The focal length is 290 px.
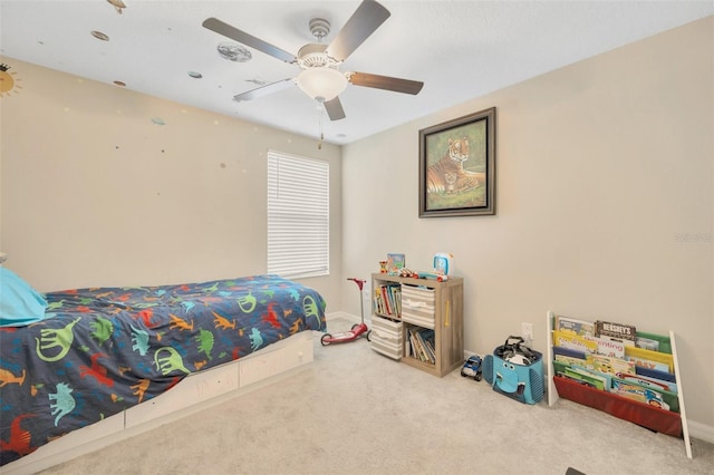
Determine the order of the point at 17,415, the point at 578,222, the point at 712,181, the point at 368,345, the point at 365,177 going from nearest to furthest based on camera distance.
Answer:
the point at 17,415 → the point at 712,181 → the point at 578,222 → the point at 368,345 → the point at 365,177

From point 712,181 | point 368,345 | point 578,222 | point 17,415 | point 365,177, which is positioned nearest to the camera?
point 17,415

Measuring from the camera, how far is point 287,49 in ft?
6.45

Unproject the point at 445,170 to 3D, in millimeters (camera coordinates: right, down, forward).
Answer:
(872, -663, 2875)

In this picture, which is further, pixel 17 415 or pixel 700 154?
pixel 700 154

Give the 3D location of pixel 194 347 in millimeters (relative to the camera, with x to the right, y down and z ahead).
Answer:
(-1092, 740, 1969)

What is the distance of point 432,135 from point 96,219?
3108 millimetres

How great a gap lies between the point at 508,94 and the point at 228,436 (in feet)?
10.6

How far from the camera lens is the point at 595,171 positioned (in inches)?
80.9

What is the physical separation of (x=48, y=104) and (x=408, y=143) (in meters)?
3.11

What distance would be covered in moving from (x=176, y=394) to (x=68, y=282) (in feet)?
4.47

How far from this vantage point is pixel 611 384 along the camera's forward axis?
191 cm

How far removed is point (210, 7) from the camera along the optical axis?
1.60m

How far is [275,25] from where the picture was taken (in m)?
1.72

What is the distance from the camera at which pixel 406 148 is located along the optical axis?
328 centimetres

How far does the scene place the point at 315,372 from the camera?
2531 mm

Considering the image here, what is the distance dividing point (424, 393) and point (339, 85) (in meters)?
2.21

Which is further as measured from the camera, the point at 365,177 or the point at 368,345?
the point at 365,177

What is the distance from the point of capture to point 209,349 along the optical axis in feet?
6.63

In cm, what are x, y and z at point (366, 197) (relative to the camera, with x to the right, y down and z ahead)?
(12, -51, 378)

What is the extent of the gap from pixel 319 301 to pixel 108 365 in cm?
149

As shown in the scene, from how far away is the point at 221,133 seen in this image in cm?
310
